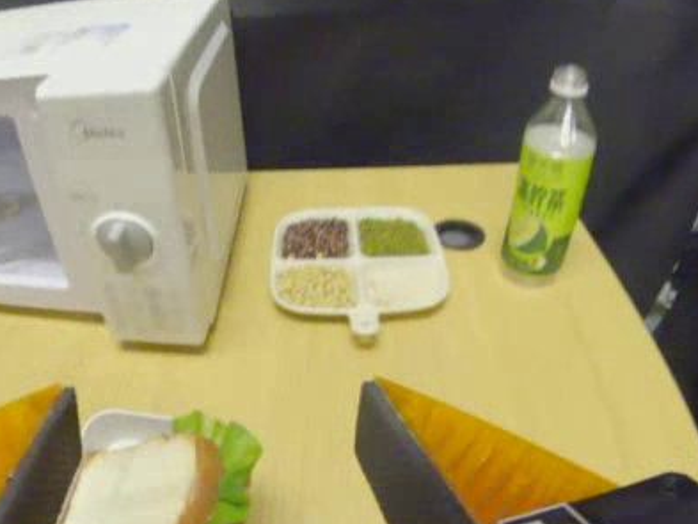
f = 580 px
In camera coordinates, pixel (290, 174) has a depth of 66.8 cm.
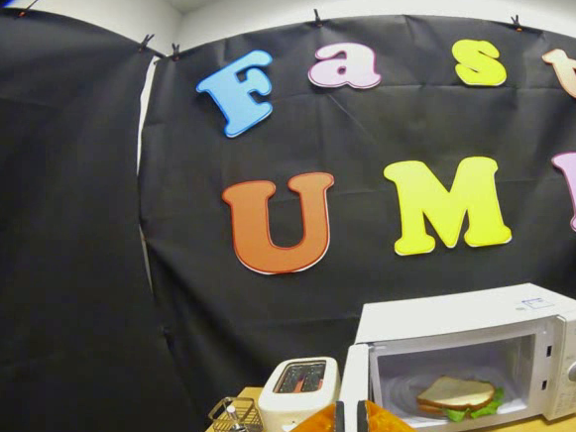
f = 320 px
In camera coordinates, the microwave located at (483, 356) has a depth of 46.5 cm.
